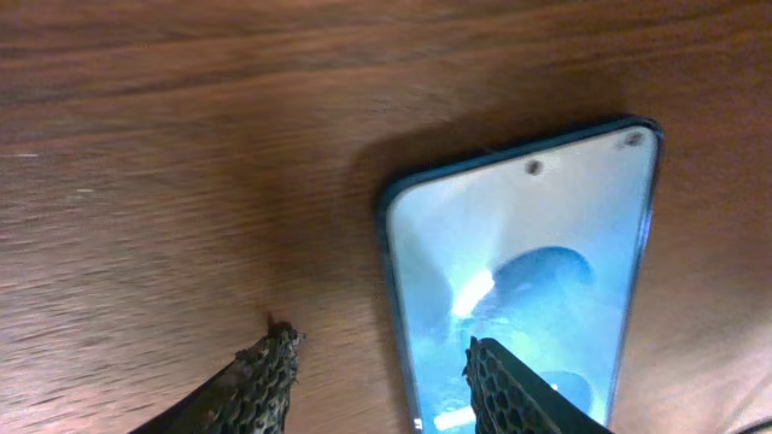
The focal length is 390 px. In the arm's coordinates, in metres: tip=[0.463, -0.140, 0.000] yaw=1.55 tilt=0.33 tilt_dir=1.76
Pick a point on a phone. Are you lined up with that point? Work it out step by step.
Phone: pixel (513, 227)
Going straight down, the gripper lands at: (370, 329)
Gap right in the picture ≈ 0.032 m
Gap up in the picture ≈ 0.030 m
Picture right, in the arm's axes = (cos(yaw), sin(yaw)) = (cos(1.55), sin(1.55)) = (0.021, 1.000)
Picture up, in the arm's axes = (-sin(yaw), cos(yaw)) = (-1.000, 0.021)
Move = gap right × picture right + gap up × picture up = 0.032 × (0.021, 1.000) + 0.030 × (-1.000, 0.021) = (-0.029, 0.033) m
New position = tip + move = (0.463, -0.140) + (-0.029, 0.033) = (0.434, -0.107) m
Length of the move = √((-0.029)² + 0.033²) = 0.044 m
Lined up (within 0.02 m)? 0.044 ≥ 0.02, so no
